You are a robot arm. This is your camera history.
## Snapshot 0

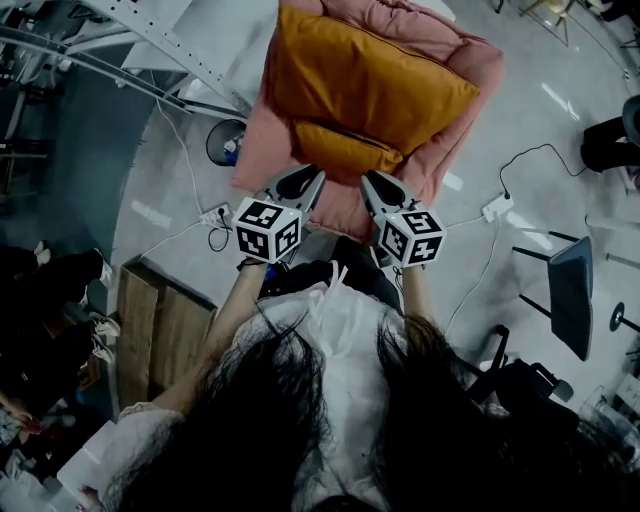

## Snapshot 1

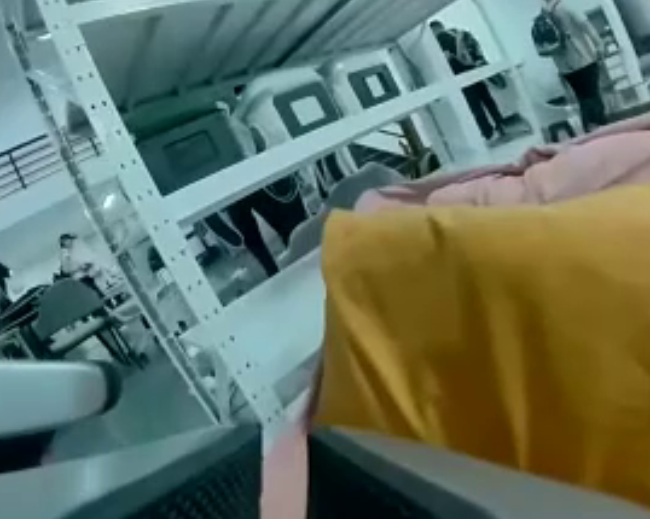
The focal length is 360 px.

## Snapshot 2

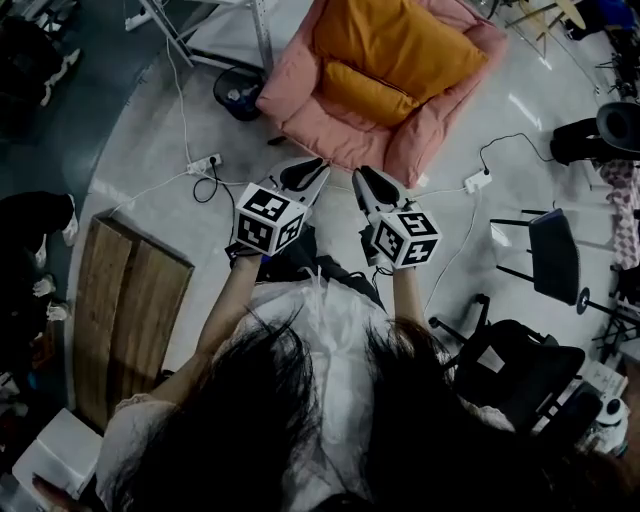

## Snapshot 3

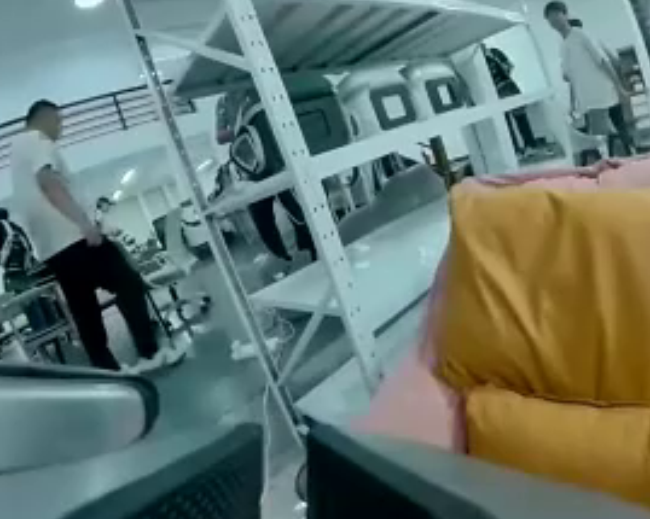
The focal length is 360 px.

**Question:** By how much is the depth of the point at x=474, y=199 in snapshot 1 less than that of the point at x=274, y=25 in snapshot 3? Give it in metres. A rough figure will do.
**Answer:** 0.39 m

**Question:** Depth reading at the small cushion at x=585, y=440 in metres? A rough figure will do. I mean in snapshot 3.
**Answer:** 0.42 m

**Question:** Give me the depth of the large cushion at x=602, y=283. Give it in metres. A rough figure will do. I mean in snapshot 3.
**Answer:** 0.45 m

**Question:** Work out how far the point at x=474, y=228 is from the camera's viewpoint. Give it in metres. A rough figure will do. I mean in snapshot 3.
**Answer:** 0.61 m

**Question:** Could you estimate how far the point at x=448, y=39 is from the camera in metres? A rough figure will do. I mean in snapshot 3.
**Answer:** 1.75 m

